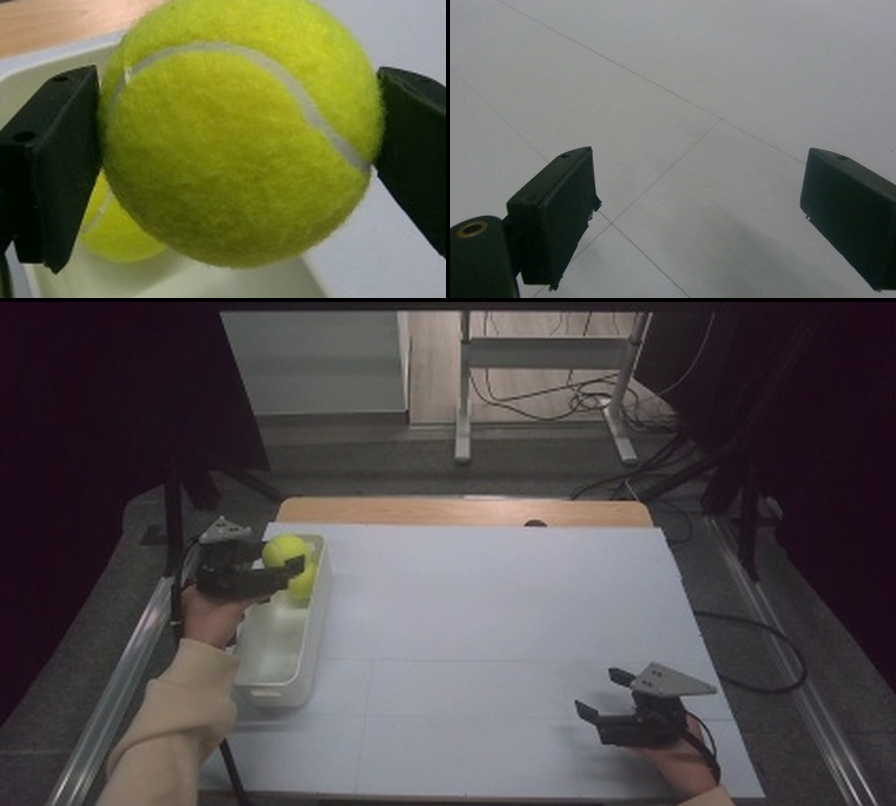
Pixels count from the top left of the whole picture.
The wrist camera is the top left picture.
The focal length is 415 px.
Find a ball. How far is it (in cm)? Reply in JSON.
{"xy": [239, 123], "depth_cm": 8.5}
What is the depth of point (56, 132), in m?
0.080
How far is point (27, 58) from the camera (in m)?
0.334
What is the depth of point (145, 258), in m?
0.243
